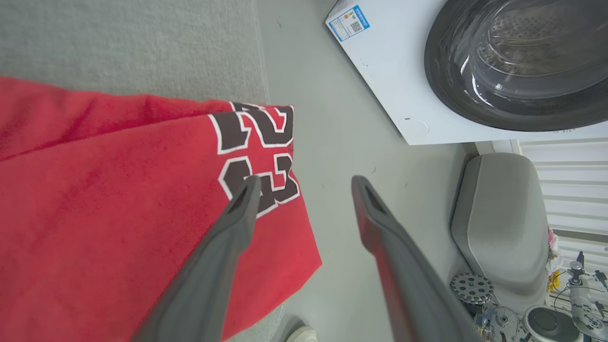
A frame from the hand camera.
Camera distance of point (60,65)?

It's 107 millimeters away.

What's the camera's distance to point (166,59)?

The camera is 139 millimeters from point (166,59).

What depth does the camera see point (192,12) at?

Roughly 150 millimeters.

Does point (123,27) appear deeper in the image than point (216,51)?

No

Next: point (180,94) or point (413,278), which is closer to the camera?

Point (413,278), I think.

